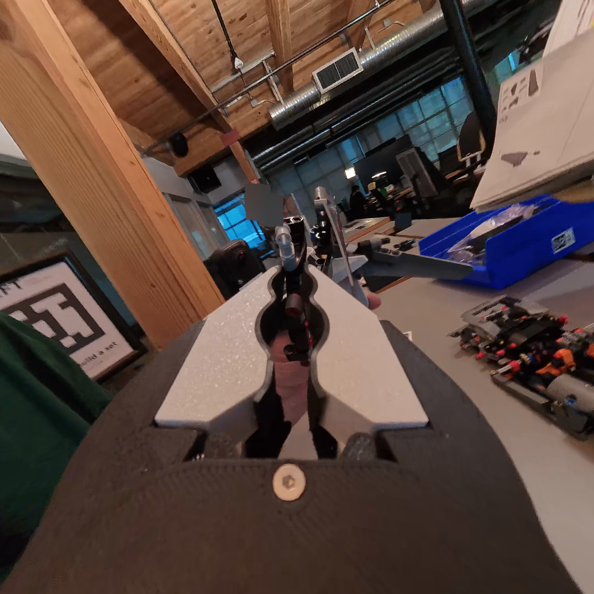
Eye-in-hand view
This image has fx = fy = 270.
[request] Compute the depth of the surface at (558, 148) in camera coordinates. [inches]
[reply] Close to 12.0 inches.
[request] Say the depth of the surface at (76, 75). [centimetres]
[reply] 62.8 centimetres, roughly.
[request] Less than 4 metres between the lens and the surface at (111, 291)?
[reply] Yep
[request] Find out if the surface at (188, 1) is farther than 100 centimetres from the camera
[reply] Yep
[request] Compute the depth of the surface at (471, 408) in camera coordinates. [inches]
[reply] The depth is 2.7 inches.
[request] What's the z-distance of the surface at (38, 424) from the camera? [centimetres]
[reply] 27.3 centimetres from the camera.
